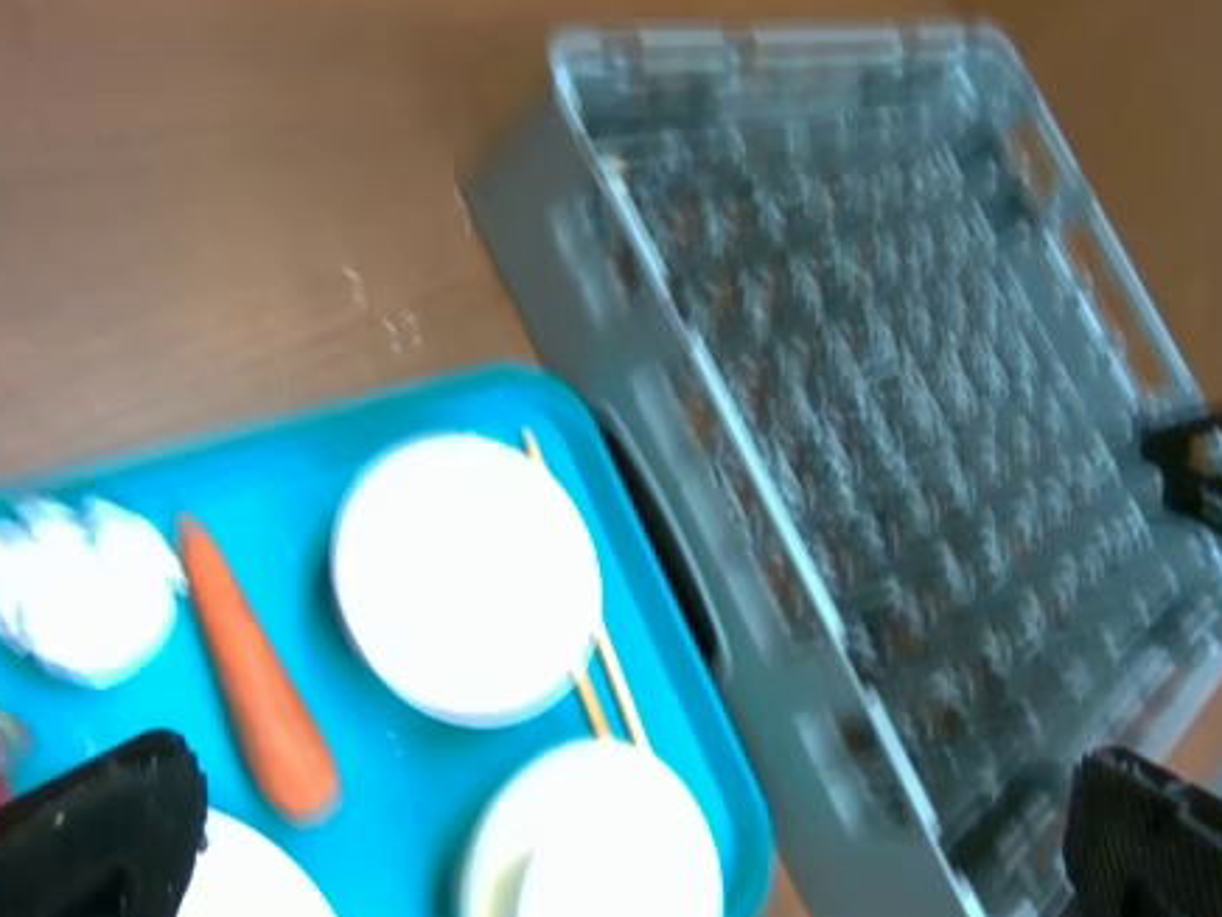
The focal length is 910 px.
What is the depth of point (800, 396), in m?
0.582
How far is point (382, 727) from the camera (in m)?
0.394
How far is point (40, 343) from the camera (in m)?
0.377
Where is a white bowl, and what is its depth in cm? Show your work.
Location: (469, 570)
Edges: (422, 441), (515, 721)
Apparent size = sqrt((515 - 422)^2 + (721 - 441)^2) = 295 px
Actual size ≈ 12.6 cm
Depth = focal length * actual size / apparent size = 910 * 12.6 / 295 = 38.9 cm
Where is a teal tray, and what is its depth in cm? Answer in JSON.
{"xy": [262, 480], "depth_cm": 40.3}
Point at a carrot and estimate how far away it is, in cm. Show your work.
Location: (287, 752)
Edges: (180, 540), (319, 819)
Apparent size = sqrt((319 - 180)^2 + (819 - 540)^2) = 312 px
Actual size ≈ 12.4 cm
Depth = focal length * actual size / apparent size = 910 * 12.4 / 312 = 36.2 cm
